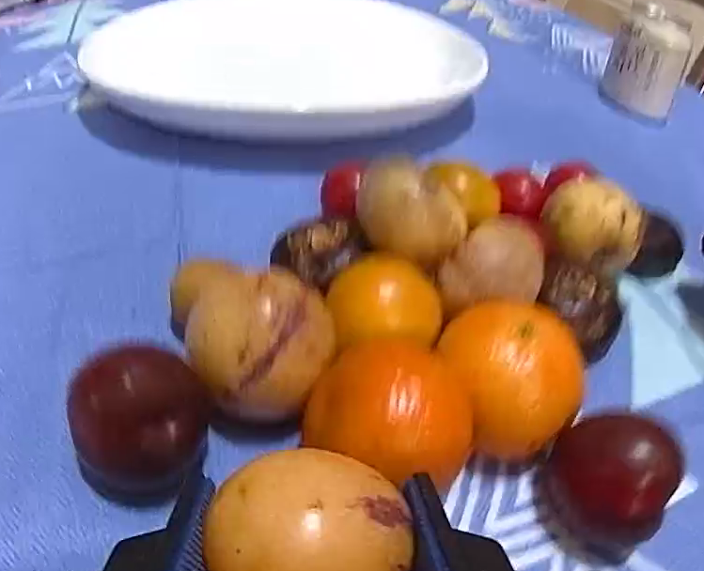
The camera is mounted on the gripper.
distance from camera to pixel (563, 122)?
Roughly 0.385 metres from the viewpoint.

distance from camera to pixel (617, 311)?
Roughly 0.206 metres from the viewpoint.

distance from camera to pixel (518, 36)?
Roughly 0.537 metres from the viewpoint.

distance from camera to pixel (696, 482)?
Roughly 0.172 metres from the viewpoint.

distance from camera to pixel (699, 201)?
Roughly 0.332 metres from the viewpoint.

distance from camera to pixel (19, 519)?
Roughly 0.133 metres from the viewpoint.

